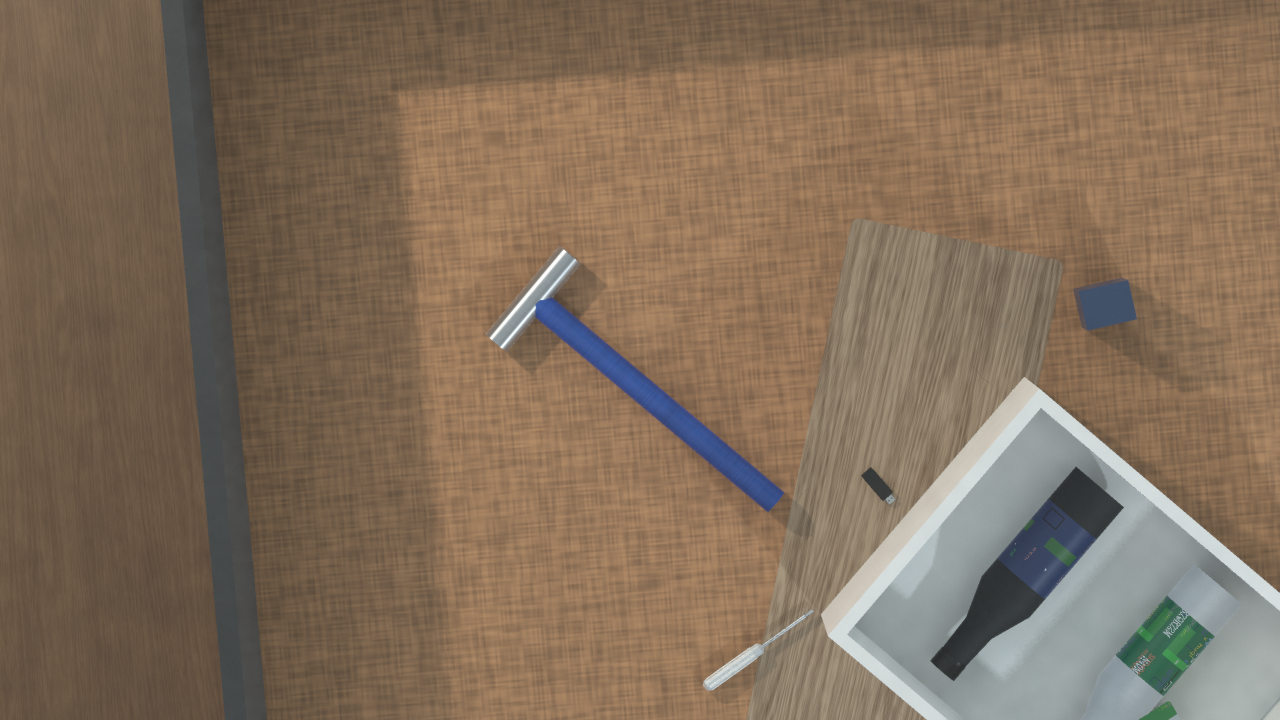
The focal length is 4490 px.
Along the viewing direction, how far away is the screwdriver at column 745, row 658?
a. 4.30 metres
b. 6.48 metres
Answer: a. 4.30 metres
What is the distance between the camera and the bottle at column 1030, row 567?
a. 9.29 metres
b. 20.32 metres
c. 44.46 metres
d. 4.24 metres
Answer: d. 4.24 metres
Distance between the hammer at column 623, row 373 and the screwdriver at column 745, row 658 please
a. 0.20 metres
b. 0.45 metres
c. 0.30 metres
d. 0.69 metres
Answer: c. 0.30 metres
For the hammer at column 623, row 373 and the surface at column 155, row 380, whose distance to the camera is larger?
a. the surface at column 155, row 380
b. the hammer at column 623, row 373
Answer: a. the surface at column 155, row 380
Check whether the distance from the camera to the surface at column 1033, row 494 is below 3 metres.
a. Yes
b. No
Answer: b. No
